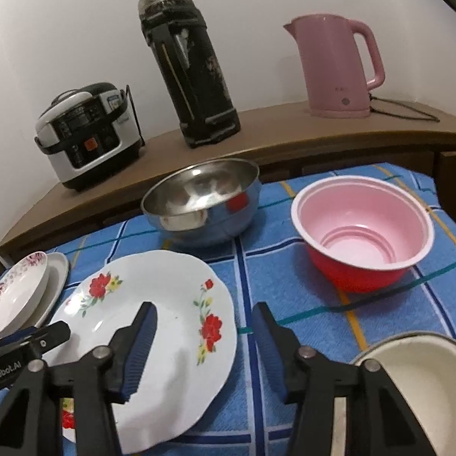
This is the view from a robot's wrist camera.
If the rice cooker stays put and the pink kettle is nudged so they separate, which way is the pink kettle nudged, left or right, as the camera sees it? right
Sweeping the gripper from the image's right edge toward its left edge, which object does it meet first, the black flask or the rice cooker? the black flask
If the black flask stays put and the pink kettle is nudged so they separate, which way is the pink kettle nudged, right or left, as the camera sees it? right
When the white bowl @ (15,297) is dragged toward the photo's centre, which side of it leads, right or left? right
